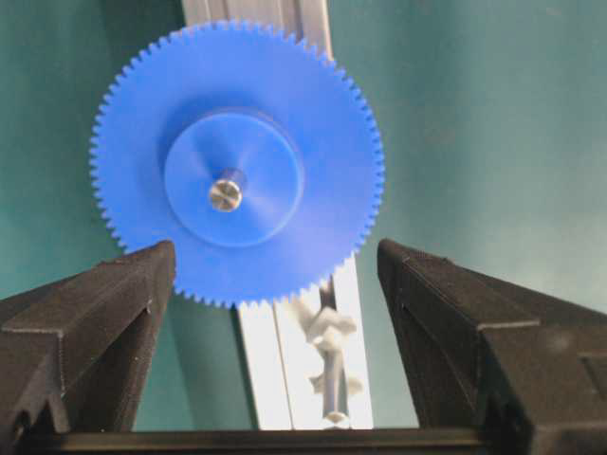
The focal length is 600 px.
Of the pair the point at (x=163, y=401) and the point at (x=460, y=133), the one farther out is the point at (x=163, y=401).
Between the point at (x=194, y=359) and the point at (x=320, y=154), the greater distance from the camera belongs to the point at (x=194, y=359).
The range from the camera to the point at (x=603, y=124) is twenty-eight centimetres.
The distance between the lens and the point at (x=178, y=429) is thirty-five centimetres.
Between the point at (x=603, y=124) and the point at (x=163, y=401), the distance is twenty-seven centimetres.
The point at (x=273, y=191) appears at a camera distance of twenty-four centimetres.
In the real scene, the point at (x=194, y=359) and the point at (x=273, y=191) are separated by fourteen centimetres, point to point.
